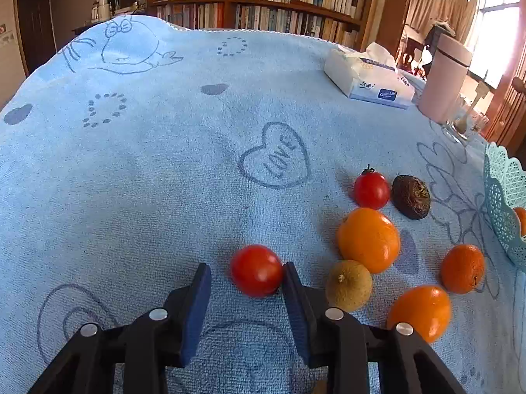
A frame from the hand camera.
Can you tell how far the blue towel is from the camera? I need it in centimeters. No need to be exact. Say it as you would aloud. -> Sixteen centimetres
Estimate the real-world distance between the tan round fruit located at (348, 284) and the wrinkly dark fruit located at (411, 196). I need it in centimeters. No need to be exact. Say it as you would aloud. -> Ten centimetres
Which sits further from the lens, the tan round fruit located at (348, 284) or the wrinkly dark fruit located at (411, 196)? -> The wrinkly dark fruit
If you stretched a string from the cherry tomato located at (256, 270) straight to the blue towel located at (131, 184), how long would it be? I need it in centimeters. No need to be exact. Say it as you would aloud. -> Eleven centimetres
